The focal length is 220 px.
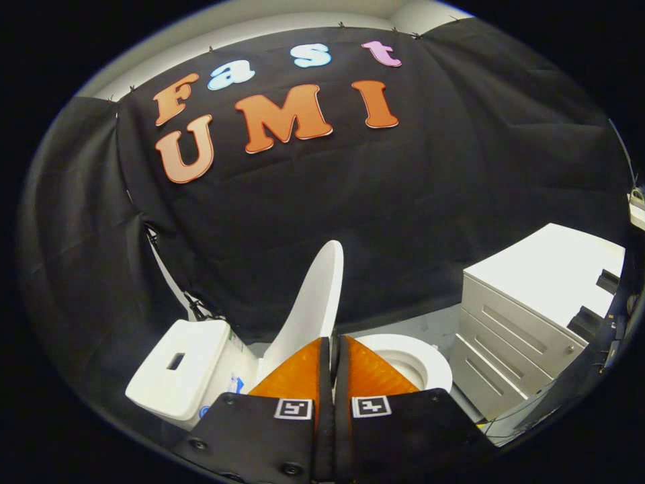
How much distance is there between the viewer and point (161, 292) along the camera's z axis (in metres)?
1.110

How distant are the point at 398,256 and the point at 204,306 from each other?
1.519 m

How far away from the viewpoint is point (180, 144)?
0.834 metres

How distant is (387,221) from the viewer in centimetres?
114.6

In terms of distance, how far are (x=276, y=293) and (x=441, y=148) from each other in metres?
1.430

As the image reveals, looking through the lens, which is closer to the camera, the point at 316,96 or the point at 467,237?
the point at 316,96

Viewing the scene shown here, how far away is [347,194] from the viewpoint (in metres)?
1.071

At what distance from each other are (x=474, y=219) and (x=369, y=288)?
34.25 inches

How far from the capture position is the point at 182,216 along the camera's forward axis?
105.8cm

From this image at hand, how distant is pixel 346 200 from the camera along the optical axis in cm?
108.5

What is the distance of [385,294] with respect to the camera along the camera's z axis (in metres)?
1.391

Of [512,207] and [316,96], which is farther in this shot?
[512,207]

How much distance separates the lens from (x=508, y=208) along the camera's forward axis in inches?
40.43

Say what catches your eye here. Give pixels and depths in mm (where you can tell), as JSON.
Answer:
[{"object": "open bowl", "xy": [399, 359], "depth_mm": 612}, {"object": "lid", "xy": [314, 302]}, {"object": "white drawer cabinet", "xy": [528, 316]}, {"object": "black cloth", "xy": [367, 222], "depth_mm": 1142}, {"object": "tank", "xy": [182, 366], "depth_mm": 354}, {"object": "seat", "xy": [427, 359], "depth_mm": 504}]

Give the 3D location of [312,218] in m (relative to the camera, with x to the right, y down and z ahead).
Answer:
(-0.051, -0.138, 1.121)

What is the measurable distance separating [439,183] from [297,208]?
0.802m

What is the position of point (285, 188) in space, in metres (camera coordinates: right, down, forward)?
(-0.184, -0.305, 1.040)

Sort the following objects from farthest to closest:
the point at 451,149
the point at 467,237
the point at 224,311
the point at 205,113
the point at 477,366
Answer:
the point at 224,311, the point at 467,237, the point at 451,149, the point at 205,113, the point at 477,366
